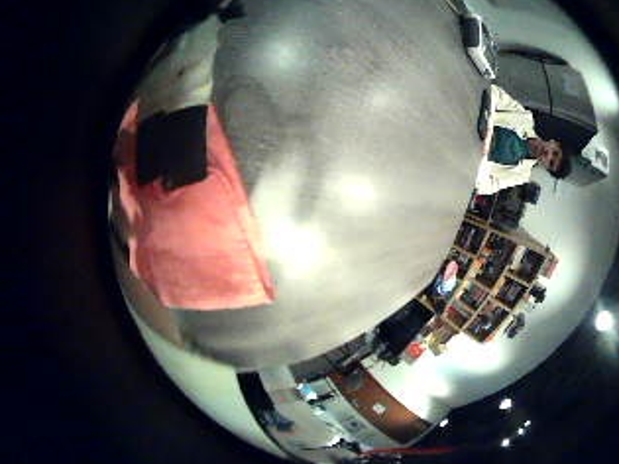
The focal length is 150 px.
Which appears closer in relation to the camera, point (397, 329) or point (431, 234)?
point (431, 234)

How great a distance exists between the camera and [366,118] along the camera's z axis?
0.103 m

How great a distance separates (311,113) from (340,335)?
0.369 metres

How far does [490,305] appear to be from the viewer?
2.572ft

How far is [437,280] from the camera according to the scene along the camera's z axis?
100.0 centimetres

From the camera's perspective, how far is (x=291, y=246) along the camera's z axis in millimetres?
150

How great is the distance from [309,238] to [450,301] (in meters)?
2.330

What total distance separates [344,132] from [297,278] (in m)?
0.155

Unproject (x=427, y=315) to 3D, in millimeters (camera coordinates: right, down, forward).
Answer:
(1569, 1378, 1608)

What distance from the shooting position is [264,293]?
5.77 inches

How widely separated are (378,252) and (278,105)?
0.205 meters

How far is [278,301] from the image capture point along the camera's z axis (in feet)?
0.592

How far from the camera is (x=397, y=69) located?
75mm

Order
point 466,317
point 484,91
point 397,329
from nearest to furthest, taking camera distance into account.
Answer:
1. point 484,91
2. point 466,317
3. point 397,329

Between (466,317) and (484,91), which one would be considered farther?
(466,317)

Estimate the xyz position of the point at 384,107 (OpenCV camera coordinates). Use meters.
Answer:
(0.062, -0.122, 0.099)

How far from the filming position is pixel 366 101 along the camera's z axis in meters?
0.094

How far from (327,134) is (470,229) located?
6.619 ft

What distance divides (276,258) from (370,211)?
4.38 inches

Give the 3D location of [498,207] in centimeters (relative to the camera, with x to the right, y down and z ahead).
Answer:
(204.8, -16.6, 71.0)

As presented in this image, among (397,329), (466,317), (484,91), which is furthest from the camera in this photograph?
(397,329)

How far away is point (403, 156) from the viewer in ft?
0.431

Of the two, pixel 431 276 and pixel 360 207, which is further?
pixel 431 276
